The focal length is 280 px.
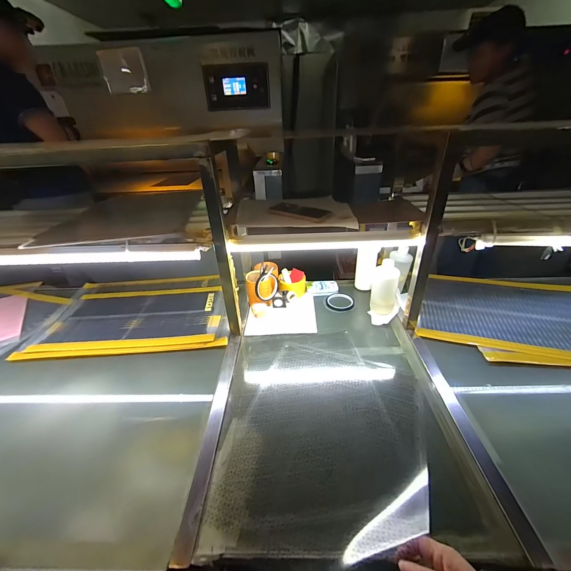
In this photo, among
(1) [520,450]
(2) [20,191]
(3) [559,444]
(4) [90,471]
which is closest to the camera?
(4) [90,471]

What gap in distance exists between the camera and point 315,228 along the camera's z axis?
714 mm

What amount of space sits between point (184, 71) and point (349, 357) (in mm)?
2625

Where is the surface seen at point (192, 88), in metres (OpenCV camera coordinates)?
(-0.786, -1.659, 2.332)

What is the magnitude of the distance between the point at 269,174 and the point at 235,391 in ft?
4.711

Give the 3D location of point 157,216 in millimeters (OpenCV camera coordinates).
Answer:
(-692, -375, 1502)

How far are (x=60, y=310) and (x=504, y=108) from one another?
2.075 meters

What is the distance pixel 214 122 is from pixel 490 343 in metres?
2.552

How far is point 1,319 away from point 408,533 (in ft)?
4.310

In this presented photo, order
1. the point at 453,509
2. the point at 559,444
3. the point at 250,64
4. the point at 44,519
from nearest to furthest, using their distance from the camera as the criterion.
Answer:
the point at 453,509, the point at 44,519, the point at 559,444, the point at 250,64

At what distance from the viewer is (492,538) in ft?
1.314

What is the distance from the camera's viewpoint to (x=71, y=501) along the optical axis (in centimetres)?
56.6

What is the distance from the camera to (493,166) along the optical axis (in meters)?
1.632

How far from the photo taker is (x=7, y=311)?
3.278 ft

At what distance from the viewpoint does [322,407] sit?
0.606 m

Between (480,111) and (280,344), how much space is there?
5.211 ft

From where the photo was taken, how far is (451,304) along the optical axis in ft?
3.011

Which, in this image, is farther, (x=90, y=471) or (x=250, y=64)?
(x=250, y=64)

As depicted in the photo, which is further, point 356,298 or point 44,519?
point 356,298

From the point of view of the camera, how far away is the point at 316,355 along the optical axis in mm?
742

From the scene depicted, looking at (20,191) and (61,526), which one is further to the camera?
(20,191)

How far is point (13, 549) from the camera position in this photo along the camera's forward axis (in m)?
0.453

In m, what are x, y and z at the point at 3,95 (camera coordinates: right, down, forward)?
(-1.359, -0.914, 1.336)
